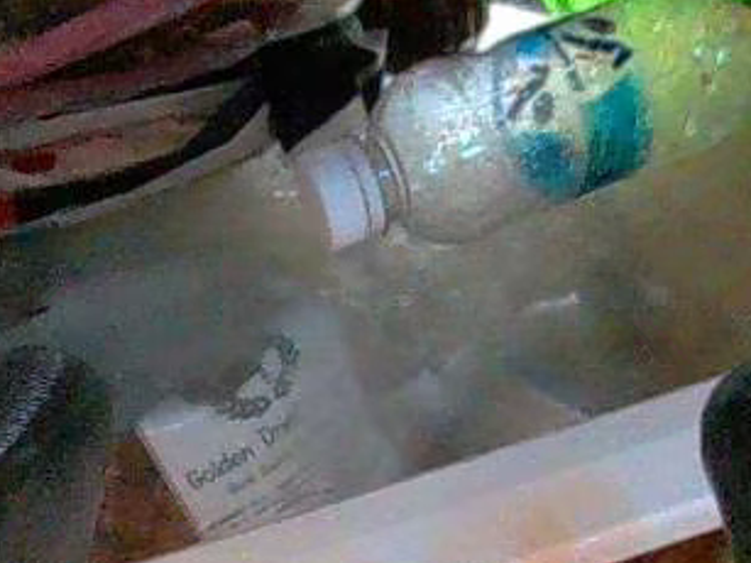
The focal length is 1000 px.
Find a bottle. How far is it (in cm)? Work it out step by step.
Position in the image: (512, 130)
Opposite edges: (309, 204), (739, 39)
Apparent span = sqrt((739 - 309)**2 + (204 - 39)**2) = 461 px
Real span ~ 12.6 cm
Depth = focal length * real span / apparent span = 1000 * 12.6 / 461 = 27.3 cm
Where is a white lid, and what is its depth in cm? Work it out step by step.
Position in the image: (336, 175)
Opposite edges: (326, 145), (357, 241)
Apparent span = sqrt((357 - 326)**2 + (241 - 145)**2) = 101 px
Real span ~ 2.6 cm
Depth = focal length * real span / apparent span = 1000 * 2.6 / 101 = 25.7 cm
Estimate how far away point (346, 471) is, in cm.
25.5
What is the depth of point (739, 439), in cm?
9.6
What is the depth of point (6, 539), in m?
0.071
